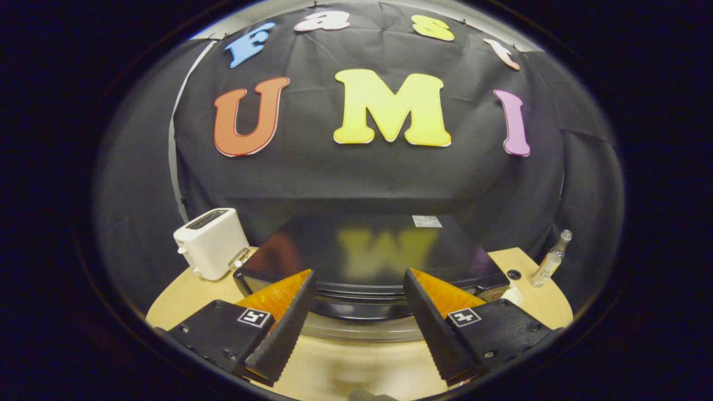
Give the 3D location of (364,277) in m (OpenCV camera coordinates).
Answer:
(0.003, 0.091, 0.178)

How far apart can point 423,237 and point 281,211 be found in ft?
1.447

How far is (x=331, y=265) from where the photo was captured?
0.653 ft

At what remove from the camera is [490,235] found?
560 millimetres

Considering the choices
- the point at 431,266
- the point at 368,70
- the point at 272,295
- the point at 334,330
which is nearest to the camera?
the point at 272,295

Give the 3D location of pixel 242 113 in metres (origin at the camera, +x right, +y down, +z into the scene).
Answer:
(-0.411, -0.356, 0.436)

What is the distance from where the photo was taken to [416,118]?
0.471m

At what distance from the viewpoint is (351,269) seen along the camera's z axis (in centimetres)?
19.3

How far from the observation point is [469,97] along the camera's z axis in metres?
0.427

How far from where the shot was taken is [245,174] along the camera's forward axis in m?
0.494

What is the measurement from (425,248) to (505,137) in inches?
23.01

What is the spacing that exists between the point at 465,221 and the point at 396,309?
0.516m

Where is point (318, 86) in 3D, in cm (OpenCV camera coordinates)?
(-13.7, -42.6, 43.7)

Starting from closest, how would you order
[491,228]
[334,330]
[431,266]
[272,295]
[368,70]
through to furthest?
[272,295], [431,266], [334,330], [368,70], [491,228]

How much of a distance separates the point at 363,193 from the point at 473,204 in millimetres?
376

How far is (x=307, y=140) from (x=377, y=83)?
0.308 m

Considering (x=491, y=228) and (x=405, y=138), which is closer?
(x=405, y=138)

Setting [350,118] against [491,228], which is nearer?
[350,118]

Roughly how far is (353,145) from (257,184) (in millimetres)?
337

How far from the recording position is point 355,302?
0.152 metres

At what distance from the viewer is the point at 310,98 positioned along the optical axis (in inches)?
17.67

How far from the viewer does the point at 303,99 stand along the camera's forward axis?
1.467 feet

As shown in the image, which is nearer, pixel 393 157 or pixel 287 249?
pixel 287 249
